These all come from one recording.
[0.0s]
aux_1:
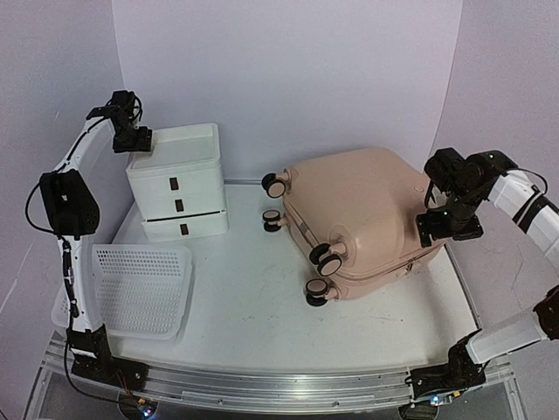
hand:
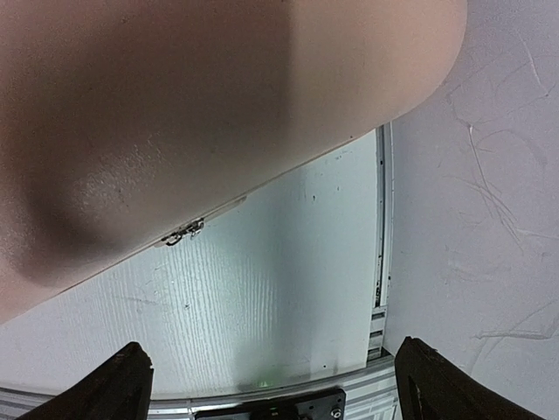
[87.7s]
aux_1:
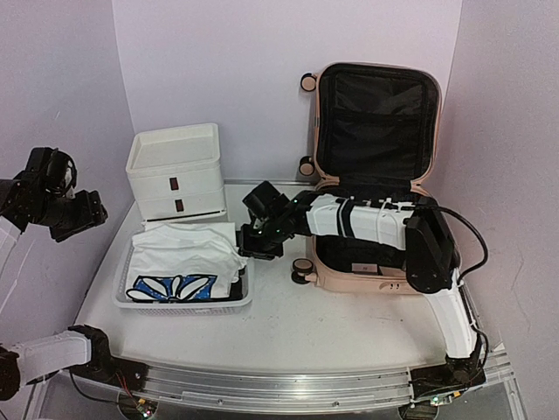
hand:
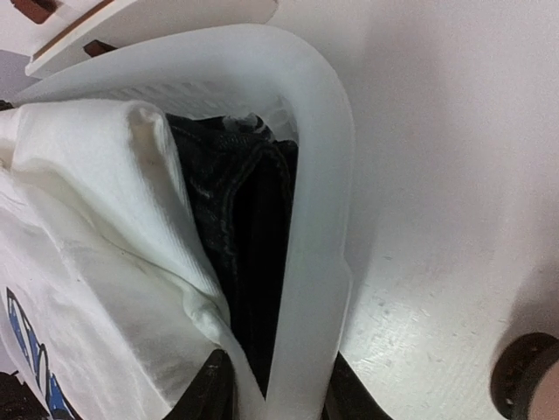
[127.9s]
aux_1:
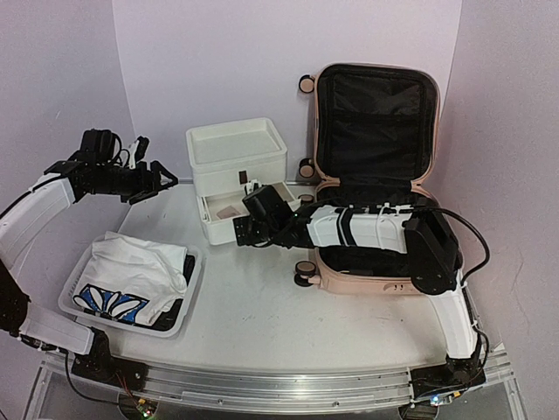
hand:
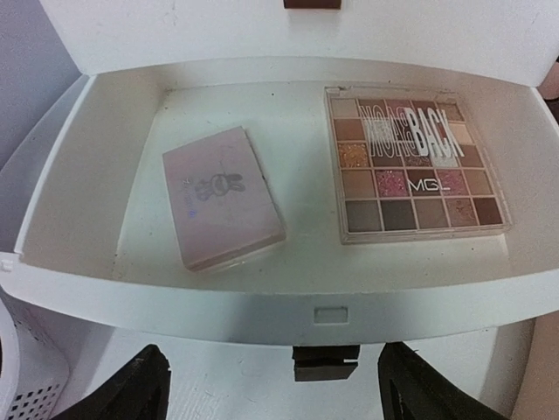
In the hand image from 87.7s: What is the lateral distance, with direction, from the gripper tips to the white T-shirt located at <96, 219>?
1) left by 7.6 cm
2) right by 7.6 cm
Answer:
1
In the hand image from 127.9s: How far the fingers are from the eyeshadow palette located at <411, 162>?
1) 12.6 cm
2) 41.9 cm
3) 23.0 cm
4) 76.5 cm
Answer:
1
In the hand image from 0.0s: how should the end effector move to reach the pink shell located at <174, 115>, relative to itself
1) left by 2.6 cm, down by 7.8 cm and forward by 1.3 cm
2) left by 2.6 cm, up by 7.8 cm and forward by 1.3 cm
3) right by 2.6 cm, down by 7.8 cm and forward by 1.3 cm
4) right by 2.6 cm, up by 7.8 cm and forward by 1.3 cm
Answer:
2
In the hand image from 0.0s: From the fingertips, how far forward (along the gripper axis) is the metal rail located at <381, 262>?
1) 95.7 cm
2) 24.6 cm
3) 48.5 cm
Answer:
2
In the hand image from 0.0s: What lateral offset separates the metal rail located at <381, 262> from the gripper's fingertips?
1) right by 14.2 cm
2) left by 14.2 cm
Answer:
1
